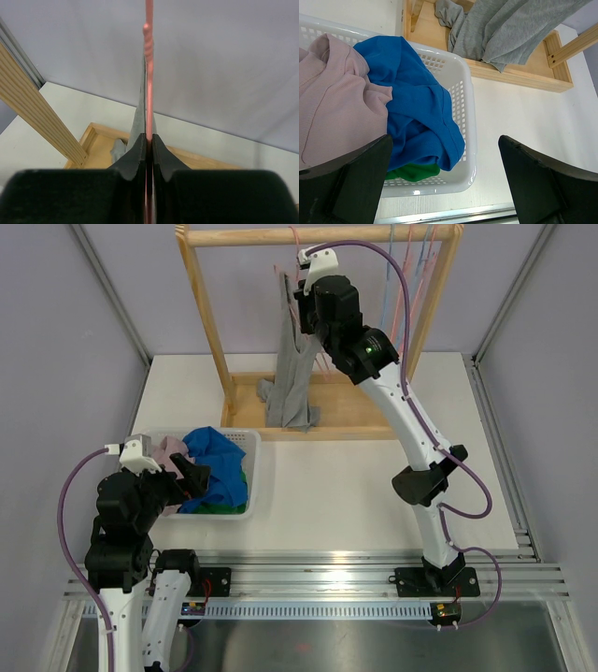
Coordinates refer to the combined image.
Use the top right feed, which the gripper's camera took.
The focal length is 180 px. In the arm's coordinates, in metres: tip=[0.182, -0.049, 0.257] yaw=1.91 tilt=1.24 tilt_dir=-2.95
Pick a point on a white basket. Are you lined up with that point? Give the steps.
White basket: pixel (468, 98)
Going straight down, the gripper lands at: (411, 155)
Offset right in the picture ≈ 0.105 m
Offset up in the picture ≈ 0.118 m
Picture right, in the arm's axes = (cos(yaw), sin(yaw)) = (cos(1.91), sin(1.91)) = (-0.333, 0.943)
Picture up, in the arm's axes = (-sin(yaw), cos(yaw)) = (-0.943, -0.333)
Move = offset right × picture right + offset up × picture up = 0.105 × (-0.333, 0.943) + 0.118 × (-0.943, -0.333) = (-0.146, 0.060) m
Target = tip + move = (0.182, -0.049) + (-0.146, 0.060) = (0.036, 0.011) m
Length of the move = √((-0.146)² + 0.060²) = 0.158 m
Lined up (within 0.02 m)? 0.158 ≥ 0.02, so no
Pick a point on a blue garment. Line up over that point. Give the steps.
Blue garment: pixel (416, 103)
Going straight down, the gripper lands at: (411, 155)
Offset right in the picture ≈ -0.002 m
Offset up in the picture ≈ 0.077 m
Picture right, in the arm's axes = (cos(yaw), sin(yaw)) = (cos(1.91), sin(1.91)) = (-0.333, 0.943)
Picture up, in the arm's axes = (-sin(yaw), cos(yaw)) = (-0.943, -0.333)
Move = offset right × picture right + offset up × picture up = -0.002 × (-0.333, 0.943) + 0.077 × (-0.943, -0.333) = (-0.072, -0.028) m
Target = tip + move = (0.182, -0.049) + (-0.072, -0.028) = (0.110, -0.077) m
Length of the move = √((-0.072)² + (-0.028)²) = 0.077 m
Already lined up (within 0.02 m)? 0.077 ≥ 0.02, so no
